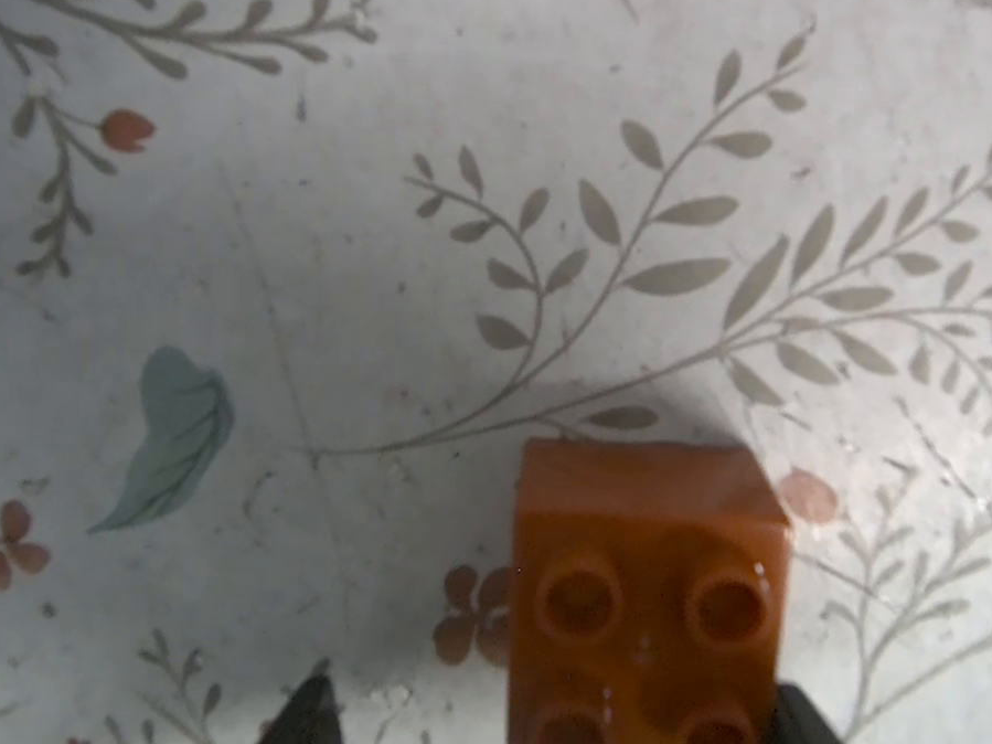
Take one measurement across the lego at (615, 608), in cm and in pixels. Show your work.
True span ≈ 2.9 cm
Endpoints: (509, 603), (780, 618)
Span in pixels = √((780 - 509)² + (618 - 603)²) = 271 px
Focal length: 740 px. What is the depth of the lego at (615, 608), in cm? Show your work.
Distance from the camera = focal length × true span / span in pixels = 740 × 2.9 / 271 = 7.9 cm
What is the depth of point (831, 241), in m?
0.096
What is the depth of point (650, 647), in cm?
8.3
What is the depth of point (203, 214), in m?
0.094
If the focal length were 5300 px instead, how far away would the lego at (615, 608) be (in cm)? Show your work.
Distance from the camera = focal length × true span / span in pixels = 5300 × 2.9 / 271 = 56.7 cm
